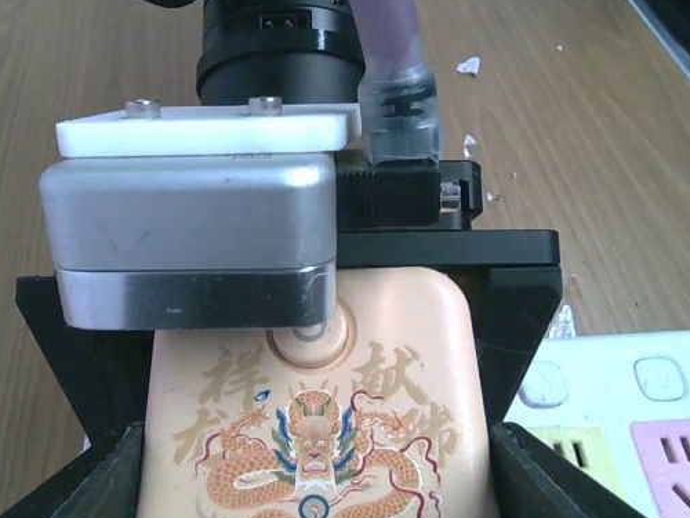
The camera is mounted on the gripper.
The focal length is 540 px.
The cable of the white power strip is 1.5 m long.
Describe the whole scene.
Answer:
A gripper with black and silver parts is over a brown wood-grain surface, at a peach-coloured object decorated with a dragon and gold Chinese characters. To the right is part of a white power strip with yellow and pink outlets. A few small white scraps lie on the surface.
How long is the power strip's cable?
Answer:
1.5 m
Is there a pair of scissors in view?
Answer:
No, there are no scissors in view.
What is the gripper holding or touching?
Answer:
A peach-coloured, rounded object with a dragon design
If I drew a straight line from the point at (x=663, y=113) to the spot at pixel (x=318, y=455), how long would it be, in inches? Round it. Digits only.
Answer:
12
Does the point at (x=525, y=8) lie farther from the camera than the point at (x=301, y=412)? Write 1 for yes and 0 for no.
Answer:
1
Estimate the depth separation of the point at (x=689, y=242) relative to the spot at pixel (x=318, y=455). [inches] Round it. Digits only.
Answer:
7
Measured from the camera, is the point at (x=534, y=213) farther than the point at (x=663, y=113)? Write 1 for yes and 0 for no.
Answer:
0
